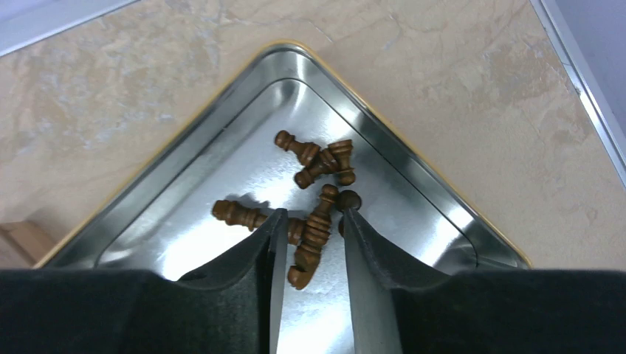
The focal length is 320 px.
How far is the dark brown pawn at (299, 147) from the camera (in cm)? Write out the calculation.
Actual span ≈ 2.7 cm
Edge pixels: (277, 134), (314, 157)
Span in pixels = √((314 − 277)² + (157 − 134)²) = 44 px
Distance from the camera = focal length × actual span / span in pixels = 320 × 2.7 / 44 = 19.6 cm
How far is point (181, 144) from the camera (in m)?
0.17
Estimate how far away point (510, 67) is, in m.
0.22
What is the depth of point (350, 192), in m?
0.19
